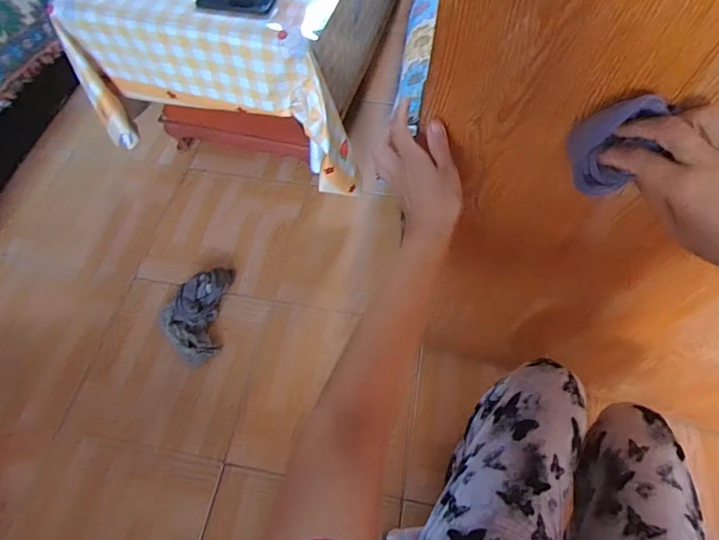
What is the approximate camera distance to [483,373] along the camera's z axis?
1.056 meters

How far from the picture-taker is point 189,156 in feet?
4.466

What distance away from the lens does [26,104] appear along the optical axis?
125.1cm

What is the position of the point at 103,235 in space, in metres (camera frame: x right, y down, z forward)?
(-0.728, -0.101, 1.233)

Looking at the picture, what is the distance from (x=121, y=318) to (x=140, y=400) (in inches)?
9.27

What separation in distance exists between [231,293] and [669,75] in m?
1.005

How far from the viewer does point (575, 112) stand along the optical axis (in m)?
0.428

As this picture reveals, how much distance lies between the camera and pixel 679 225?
0.373 m

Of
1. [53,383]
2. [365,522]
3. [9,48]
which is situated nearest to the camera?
[365,522]

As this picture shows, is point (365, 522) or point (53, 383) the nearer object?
point (365, 522)

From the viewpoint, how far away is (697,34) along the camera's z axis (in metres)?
0.336

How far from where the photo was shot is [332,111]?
948 mm

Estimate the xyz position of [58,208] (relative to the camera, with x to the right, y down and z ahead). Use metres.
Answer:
(-0.844, -0.174, 1.216)

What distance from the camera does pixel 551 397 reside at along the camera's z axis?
0.580 m

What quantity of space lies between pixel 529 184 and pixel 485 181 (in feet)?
0.171

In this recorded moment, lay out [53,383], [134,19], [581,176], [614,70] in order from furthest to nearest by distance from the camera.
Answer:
[53,383] → [134,19] → [581,176] → [614,70]

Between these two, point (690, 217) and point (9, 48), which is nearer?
point (690, 217)

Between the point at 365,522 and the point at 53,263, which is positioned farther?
the point at 53,263

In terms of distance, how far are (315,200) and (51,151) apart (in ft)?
2.587

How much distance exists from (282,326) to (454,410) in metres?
0.463

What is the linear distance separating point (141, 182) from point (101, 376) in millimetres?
580

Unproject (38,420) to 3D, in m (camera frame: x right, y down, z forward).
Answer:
(-0.717, 0.335, 0.979)

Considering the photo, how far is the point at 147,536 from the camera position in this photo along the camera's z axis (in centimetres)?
90.8
